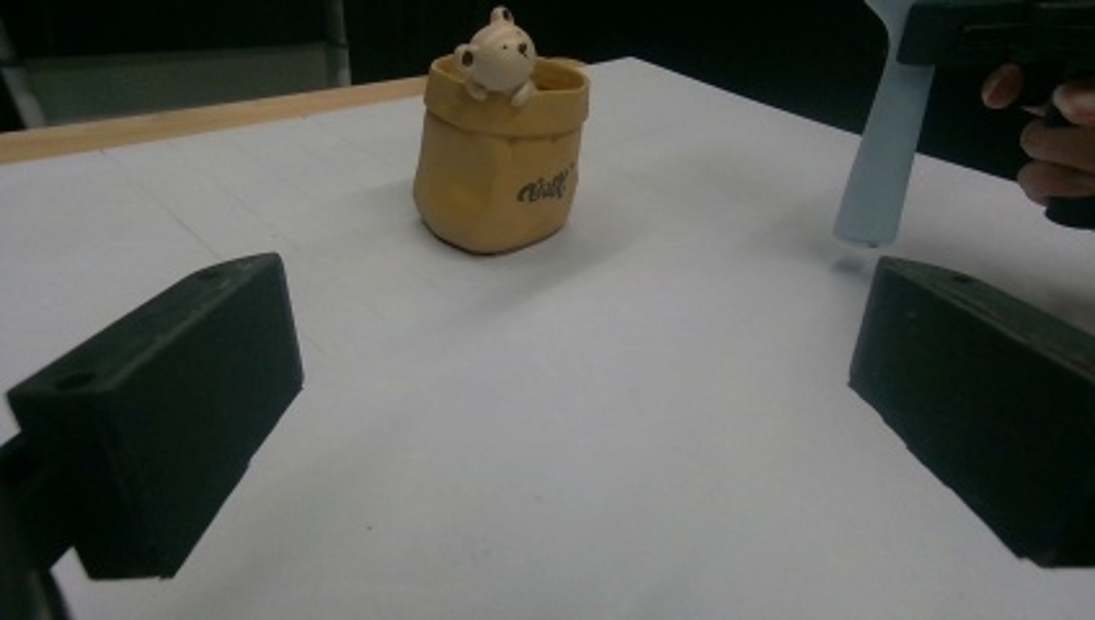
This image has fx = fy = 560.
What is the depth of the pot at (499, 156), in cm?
26.8
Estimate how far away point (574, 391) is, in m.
0.210
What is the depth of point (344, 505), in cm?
16.0
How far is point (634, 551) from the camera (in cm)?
16.1
